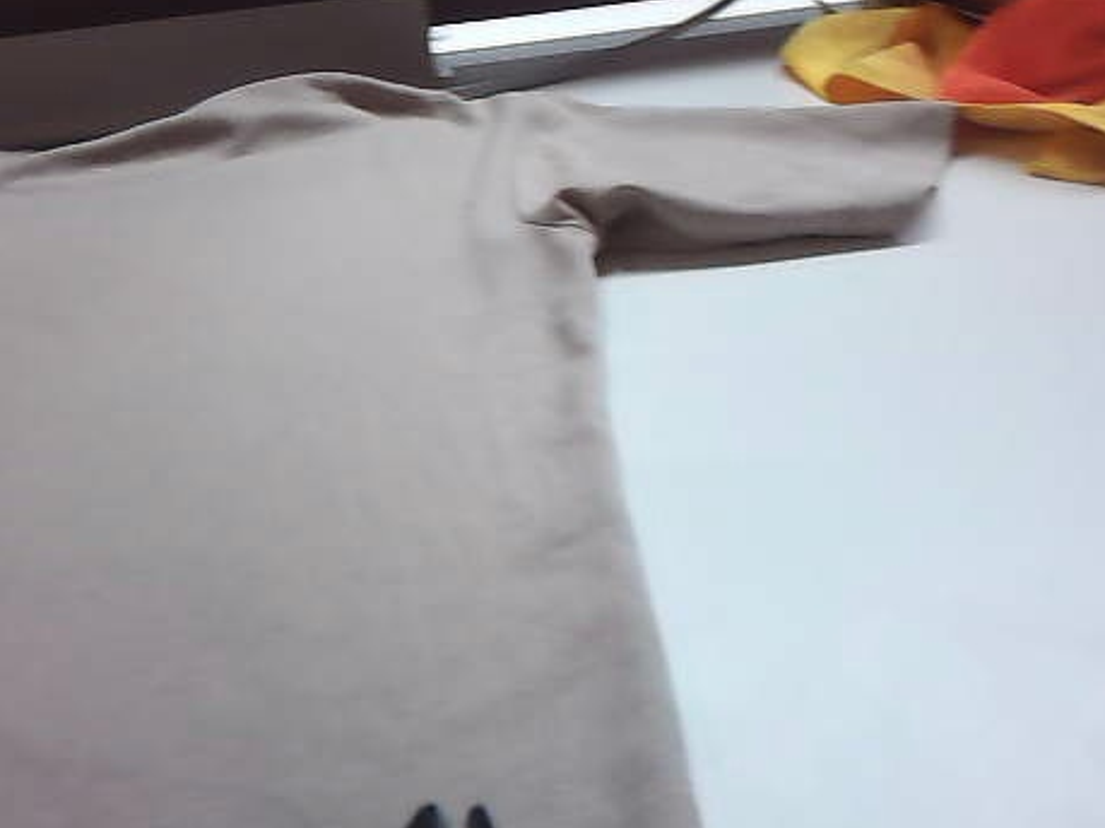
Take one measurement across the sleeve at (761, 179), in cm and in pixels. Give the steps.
Actual span: about 20.6 cm
Endpoints: (522, 175), (936, 183)
Span in the image = sqrt((936 - 522)^2 + (183 - 175)^2) = 414 px
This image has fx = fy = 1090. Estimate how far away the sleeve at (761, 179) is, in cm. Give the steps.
Distance from the camera = focal length * actual span / span in the image = 1090 * 20.6 / 414 = 54.2 cm
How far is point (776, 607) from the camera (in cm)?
30.1
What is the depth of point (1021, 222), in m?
0.487
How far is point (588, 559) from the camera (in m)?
0.323
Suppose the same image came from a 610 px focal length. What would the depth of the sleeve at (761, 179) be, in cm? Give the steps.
Distance from the camera = focal length * actual span / span in the image = 610 * 20.6 / 414 = 30.4 cm
